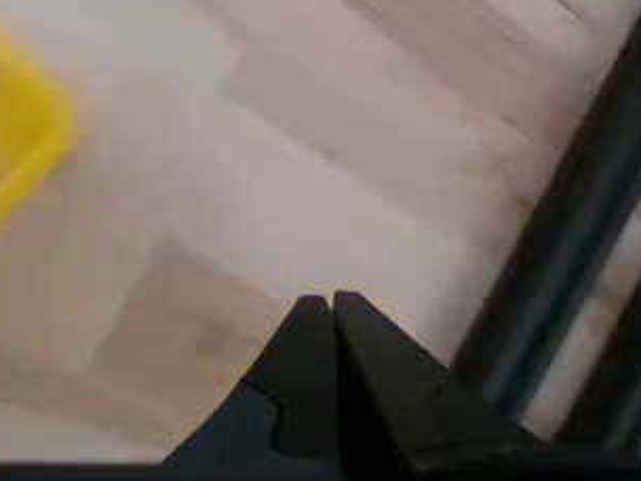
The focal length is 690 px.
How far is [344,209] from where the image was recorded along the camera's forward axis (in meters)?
0.217

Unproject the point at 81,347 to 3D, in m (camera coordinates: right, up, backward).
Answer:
(-0.069, -0.031, -0.192)

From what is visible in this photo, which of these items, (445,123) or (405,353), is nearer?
(405,353)

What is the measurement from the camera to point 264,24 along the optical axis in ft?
0.649

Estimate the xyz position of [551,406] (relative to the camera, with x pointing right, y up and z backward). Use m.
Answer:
(0.082, -0.060, -0.259)

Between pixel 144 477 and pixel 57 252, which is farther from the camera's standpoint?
pixel 57 252

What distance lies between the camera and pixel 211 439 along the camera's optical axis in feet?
0.205

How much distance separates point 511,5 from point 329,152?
80 millimetres

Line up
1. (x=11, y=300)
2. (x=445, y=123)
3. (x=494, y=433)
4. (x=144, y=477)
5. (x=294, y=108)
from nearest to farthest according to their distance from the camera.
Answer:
(x=144, y=477) < (x=494, y=433) < (x=11, y=300) < (x=294, y=108) < (x=445, y=123)

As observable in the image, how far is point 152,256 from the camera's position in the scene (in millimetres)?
196

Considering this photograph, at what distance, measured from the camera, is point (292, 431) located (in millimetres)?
65

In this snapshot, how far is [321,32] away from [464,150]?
6.2cm

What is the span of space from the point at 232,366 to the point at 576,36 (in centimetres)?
16.0

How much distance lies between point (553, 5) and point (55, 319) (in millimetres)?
189

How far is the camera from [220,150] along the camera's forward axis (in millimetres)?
199

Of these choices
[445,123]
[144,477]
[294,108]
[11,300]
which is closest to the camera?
[144,477]

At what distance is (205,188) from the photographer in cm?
19.9

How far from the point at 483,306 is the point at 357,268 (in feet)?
0.163

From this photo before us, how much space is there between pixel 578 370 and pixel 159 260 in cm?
16.0

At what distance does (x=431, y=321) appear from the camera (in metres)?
0.235

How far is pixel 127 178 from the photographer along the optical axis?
0.623ft

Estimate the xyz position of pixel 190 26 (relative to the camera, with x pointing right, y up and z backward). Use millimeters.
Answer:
(-37, 61, -190)

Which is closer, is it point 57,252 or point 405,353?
point 405,353
